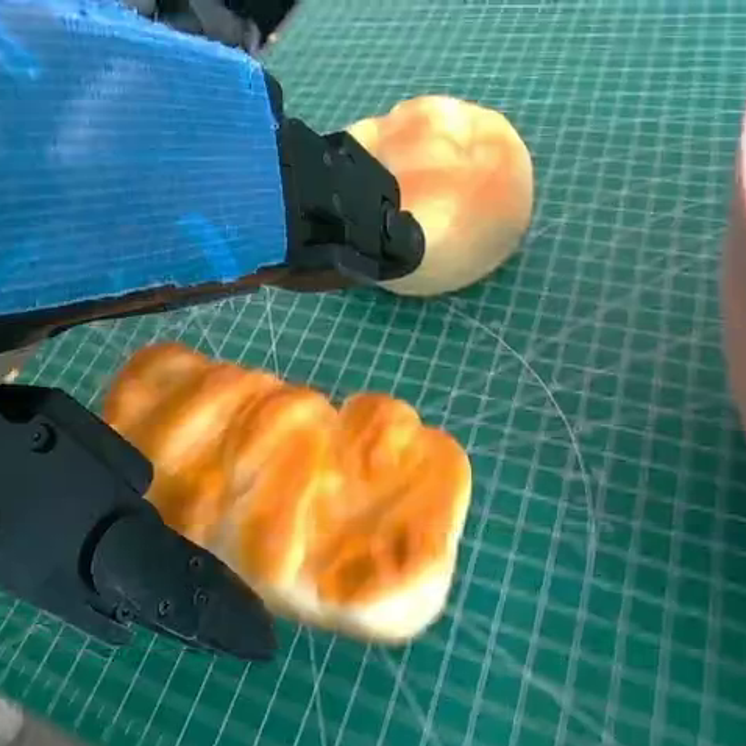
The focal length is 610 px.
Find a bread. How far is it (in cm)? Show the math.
Pixel: (456, 156)
Endpoints: (429, 96), (469, 284)
Size in the image = √((469 - 429)² + (284 - 96)²) = 192 px
Real size ≈ 6.6 cm
Distance = focal length · real size / size in the image = 610 · 6.6 / 192 = 21.0 cm
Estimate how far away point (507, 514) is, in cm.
17.3
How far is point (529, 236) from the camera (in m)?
0.232
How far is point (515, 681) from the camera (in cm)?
14.9
